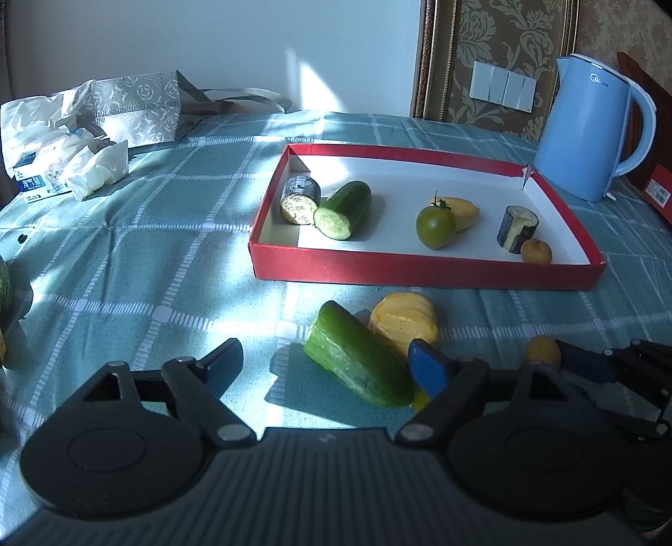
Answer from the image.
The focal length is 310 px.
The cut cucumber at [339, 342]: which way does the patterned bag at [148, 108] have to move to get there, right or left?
Right
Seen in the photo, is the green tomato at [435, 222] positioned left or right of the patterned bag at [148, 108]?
Right
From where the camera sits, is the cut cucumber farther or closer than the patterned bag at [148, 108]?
Closer
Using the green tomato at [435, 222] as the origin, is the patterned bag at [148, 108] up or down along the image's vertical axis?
Up
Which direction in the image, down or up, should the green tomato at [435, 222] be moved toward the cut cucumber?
Down
